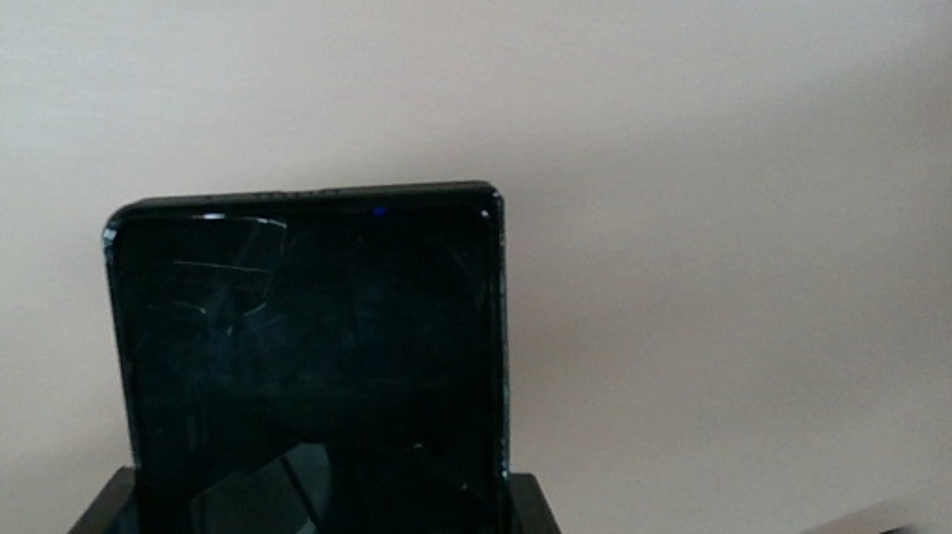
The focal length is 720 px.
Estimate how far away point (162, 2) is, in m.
0.284
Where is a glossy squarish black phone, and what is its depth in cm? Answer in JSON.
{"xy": [314, 338], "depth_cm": 13.1}
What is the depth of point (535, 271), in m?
0.324
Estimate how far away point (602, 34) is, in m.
0.312
